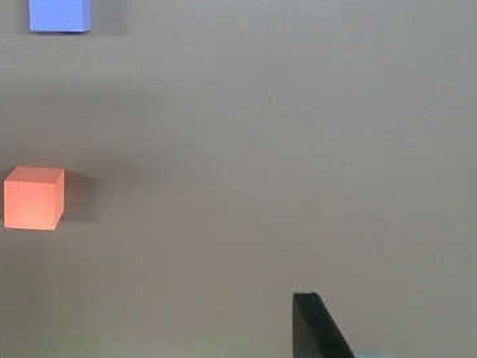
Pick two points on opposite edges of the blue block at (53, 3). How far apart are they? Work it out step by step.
Actual size ~ 6.7 cm
Edges: (29, 3), (89, 3)
Size in pixels = 89 - 29 = 60 px
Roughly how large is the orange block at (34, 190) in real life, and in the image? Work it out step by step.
Actual size ~ 7.7 cm
Edges: (34, 167), (34, 228)
Size in pixels = 228 - 167 = 61 px
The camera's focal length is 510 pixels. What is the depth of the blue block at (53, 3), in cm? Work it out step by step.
Distance = focal length * actual size / size in pixels = 510 * 6.7 / 60 = 57.0 cm
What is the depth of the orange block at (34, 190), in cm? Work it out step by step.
Distance = focal length * actual size / size in pixels = 510 * 7.7 / 61 = 64.4 cm
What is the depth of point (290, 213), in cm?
67.9
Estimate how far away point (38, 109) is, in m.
0.65
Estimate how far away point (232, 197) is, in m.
0.67
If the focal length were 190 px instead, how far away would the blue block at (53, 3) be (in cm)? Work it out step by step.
Distance = focal length * actual size / size in pixels = 190 * 6.7 / 60 = 21.2 cm
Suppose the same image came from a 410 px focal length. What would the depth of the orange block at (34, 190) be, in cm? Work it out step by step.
Distance = focal length * actual size / size in pixels = 410 * 7.7 / 61 = 51.8 cm
